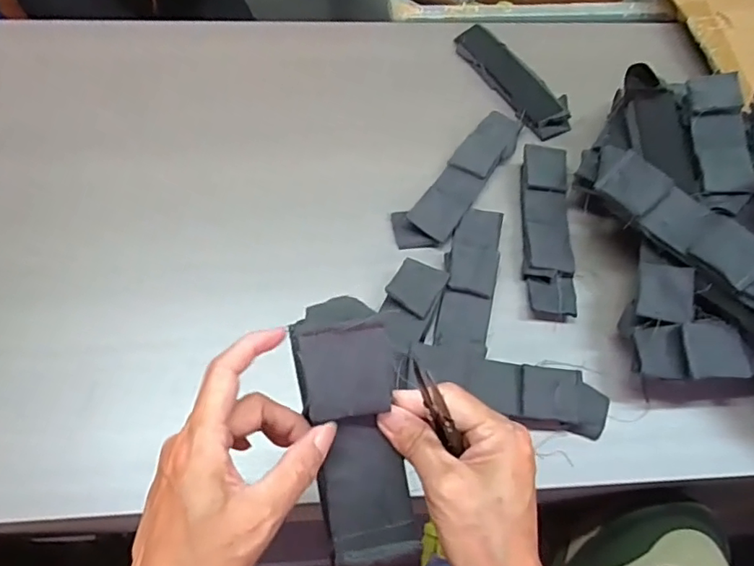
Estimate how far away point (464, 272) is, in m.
0.513
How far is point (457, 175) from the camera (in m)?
0.575
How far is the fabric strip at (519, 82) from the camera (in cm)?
67.1
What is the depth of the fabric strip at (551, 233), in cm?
54.9
